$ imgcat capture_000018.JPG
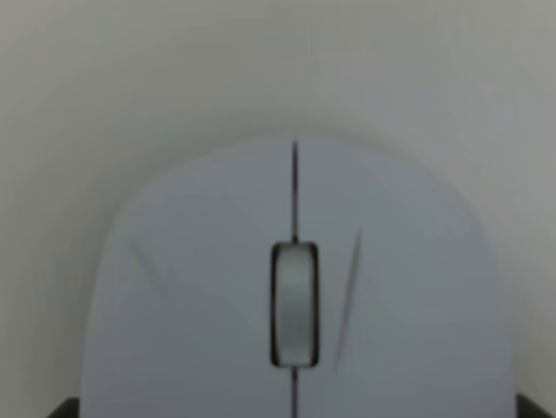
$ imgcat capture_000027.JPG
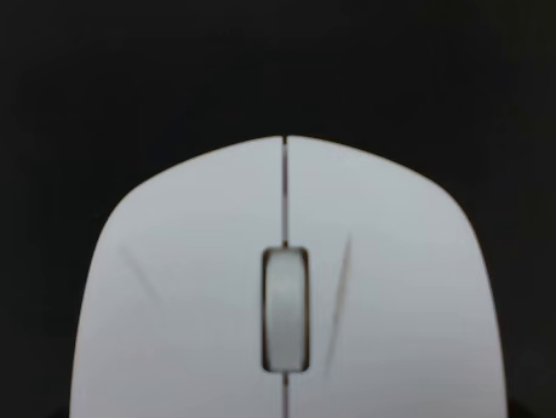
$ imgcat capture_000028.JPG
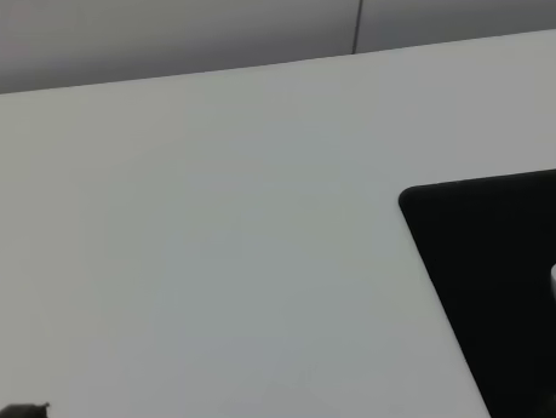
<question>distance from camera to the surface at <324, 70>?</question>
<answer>~70.0 cm</answer>
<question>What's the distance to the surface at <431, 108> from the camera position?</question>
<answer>~67.1 cm</answer>
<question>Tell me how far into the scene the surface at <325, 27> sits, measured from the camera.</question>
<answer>~75.5 cm</answer>
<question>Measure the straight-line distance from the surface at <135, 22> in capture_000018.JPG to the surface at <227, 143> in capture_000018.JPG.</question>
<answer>~2.2 cm</answer>
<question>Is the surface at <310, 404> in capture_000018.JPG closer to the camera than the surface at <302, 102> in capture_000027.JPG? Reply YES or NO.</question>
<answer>YES</answer>
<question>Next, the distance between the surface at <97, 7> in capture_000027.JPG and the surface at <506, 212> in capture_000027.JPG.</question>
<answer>~9.9 cm</answer>
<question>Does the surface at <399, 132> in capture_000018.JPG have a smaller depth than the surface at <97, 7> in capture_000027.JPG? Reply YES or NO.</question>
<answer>YES</answer>
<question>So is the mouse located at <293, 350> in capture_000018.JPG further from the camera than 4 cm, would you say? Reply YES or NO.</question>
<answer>YES</answer>
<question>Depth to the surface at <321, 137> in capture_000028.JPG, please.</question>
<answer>~63.3 cm</answer>
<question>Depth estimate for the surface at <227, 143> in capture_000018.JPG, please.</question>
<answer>~11.0 cm</answer>
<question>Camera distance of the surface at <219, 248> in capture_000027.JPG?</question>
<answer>~9.4 cm</answer>
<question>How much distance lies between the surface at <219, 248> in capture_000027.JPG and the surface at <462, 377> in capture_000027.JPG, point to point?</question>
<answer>~3.4 cm</answer>
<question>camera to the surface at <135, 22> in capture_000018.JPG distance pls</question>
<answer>~10.9 cm</answer>
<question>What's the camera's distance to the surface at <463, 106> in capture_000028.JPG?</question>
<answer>~67.6 cm</answer>
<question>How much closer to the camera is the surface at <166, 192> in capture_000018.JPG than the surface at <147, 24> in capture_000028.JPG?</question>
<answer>59.6 cm</answer>
